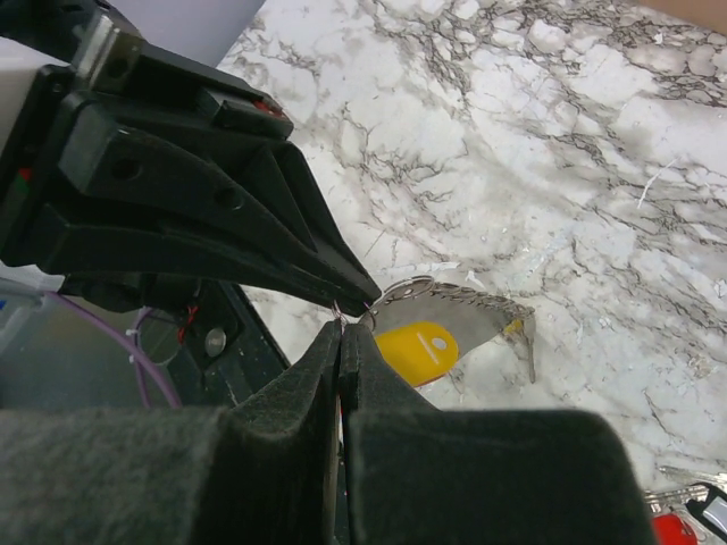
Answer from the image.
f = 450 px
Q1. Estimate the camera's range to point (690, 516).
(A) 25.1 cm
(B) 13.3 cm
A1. A

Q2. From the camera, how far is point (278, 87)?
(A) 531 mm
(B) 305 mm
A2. A

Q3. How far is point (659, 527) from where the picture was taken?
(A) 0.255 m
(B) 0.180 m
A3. A

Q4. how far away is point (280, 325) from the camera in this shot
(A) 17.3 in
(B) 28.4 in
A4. A

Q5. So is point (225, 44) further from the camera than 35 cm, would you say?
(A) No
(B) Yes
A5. B

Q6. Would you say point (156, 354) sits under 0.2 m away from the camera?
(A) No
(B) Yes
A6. A

